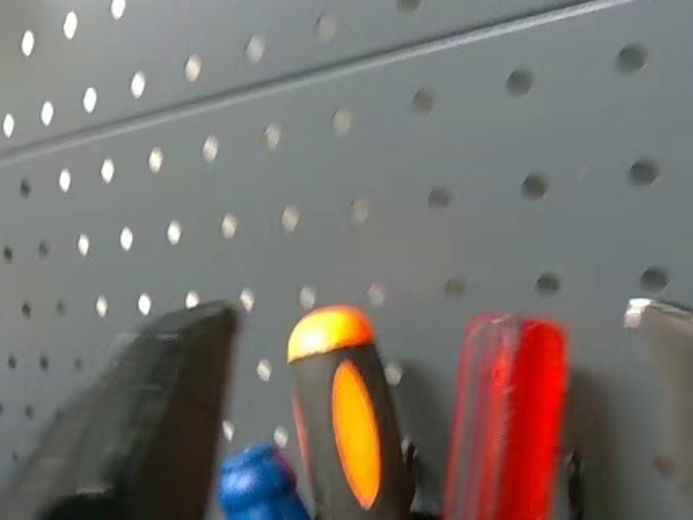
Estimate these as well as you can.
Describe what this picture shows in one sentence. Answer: Several tool handles, including an orange and black one, a red one and a blue one, are in front of a grey perforated panel, with a blurry dark shape at the lower left.
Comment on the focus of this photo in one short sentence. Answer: The image is somewhat soft, and the dark shape at the lower left is blurry.
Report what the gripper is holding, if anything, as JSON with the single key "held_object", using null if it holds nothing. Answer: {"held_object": null}
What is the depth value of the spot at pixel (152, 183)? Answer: about 8.7 inches
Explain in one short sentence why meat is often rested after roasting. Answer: Resting lets the juices settle back through the meat so that fewer run out when it is cut.
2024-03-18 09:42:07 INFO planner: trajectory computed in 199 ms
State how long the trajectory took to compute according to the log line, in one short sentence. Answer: The trajectory took 199 ms to compute.
